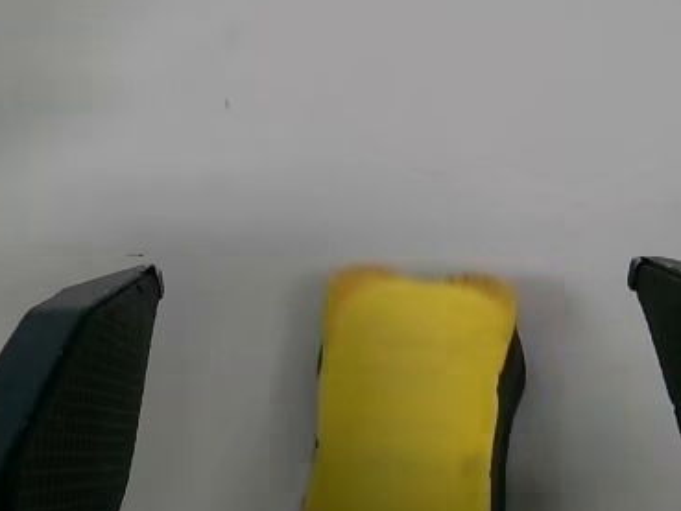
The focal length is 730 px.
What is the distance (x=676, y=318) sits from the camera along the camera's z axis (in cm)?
9.4

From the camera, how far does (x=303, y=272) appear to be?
0.504 ft

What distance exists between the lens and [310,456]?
133mm

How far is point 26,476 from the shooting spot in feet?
0.203

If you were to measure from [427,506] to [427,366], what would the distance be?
0.92 inches

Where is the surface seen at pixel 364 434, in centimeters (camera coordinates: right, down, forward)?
(0.4, 3.0, 12.3)

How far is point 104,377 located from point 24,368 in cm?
1.2

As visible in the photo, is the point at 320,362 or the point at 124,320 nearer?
the point at 124,320

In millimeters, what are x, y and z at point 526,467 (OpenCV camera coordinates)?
(33, 37, 130)

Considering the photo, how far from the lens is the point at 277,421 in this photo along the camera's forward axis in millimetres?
136

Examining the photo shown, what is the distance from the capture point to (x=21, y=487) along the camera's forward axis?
0.061 meters

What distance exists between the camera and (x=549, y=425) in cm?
13.2

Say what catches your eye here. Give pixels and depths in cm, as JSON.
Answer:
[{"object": "small bright yellow oblong eraser", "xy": [405, 467], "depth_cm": 12.0}]

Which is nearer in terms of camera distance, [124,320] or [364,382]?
[124,320]

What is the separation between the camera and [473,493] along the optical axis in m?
0.118

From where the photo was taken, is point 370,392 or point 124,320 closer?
point 124,320
